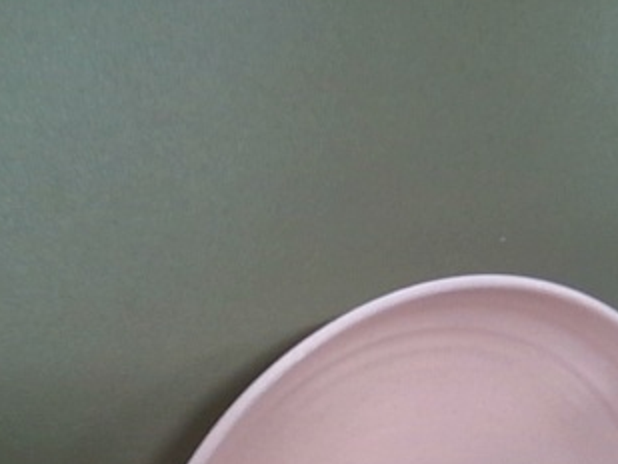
Input: Point (183, 305) — depth?
1) 19.3 cm 2) 36.6 cm
Output: 1
Input: I want to know how far point (409, 175) is from the camera.
1) 22.5 cm 2) 11.4 cm 3) 16.0 cm
Output: 1
Input: Which is further off, point (319, 287) or point (25, 287)?
1) point (25, 287) 2) point (319, 287)
Output: 2
Input: What is the range offset of point (377, 51) behind point (189, 409)?
1) 2.0 cm 2) 1.3 cm 3) 3.0 cm
Output: 3
Input: Estimate depth: point (601, 339).
1) 10.1 cm 2) 2.1 cm 3) 22.2 cm 4) 4.6 cm
Output: 3
Input: Give me the direct distance from point (183, 305) to point (409, 175).
1) 7.5 cm 2) 4.8 cm
Output: 1
